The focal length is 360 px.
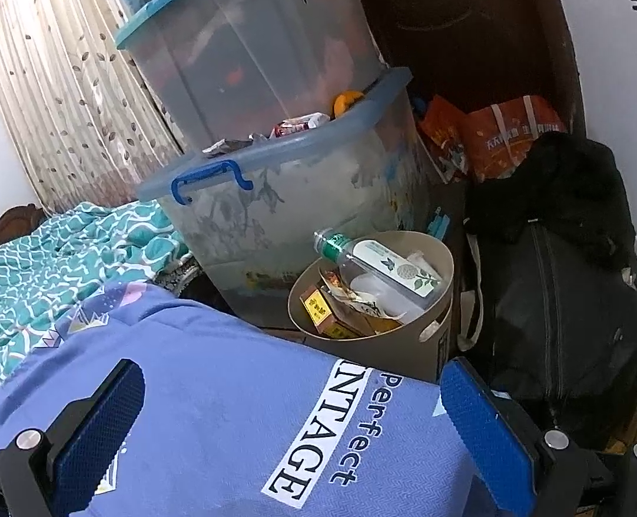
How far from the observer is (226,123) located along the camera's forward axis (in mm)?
574

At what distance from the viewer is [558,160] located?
69.6 cm

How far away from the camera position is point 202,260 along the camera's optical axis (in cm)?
71.3

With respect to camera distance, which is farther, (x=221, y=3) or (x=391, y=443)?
(x=221, y=3)

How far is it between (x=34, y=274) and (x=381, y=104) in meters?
1.836

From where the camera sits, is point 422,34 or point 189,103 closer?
point 189,103

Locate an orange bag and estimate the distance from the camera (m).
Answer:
(504, 129), 0.937 m

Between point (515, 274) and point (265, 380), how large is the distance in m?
0.531

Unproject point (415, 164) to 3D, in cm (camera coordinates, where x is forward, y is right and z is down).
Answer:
(78.8, 22.3, -21.2)

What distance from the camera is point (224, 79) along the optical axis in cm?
51.9

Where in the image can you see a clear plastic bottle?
(381, 261)

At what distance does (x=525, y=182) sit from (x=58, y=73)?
2.022m

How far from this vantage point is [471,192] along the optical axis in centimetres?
95.8

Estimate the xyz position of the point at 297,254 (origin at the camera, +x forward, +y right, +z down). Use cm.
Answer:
(59.0, -3.4, -0.6)

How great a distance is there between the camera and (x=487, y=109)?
0.949m

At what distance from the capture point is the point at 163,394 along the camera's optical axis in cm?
35.9

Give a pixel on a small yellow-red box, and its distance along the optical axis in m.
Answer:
(319, 309), 0.380 m

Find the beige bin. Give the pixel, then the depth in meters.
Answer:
(443, 306), 0.385 meters

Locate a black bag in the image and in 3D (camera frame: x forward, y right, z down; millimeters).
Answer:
[563, 312], at (523, 427, 89)

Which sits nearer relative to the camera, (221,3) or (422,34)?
(221,3)

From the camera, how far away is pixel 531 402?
1.546 feet

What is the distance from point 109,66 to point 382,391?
162.2 cm
